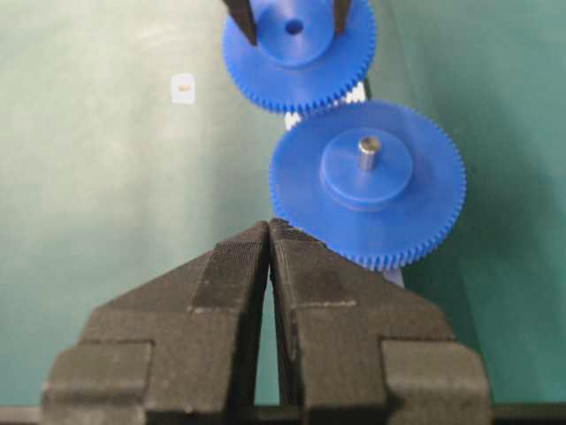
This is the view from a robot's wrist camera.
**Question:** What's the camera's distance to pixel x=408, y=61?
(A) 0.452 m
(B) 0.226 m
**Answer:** A

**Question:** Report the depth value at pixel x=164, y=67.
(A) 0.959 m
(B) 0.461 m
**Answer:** B

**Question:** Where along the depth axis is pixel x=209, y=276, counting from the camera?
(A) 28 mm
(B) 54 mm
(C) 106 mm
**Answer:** C

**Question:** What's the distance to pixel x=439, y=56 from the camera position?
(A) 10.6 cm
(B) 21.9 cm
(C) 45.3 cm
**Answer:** C

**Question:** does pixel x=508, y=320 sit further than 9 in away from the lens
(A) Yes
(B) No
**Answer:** A

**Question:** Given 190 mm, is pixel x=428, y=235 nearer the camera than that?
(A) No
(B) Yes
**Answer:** A

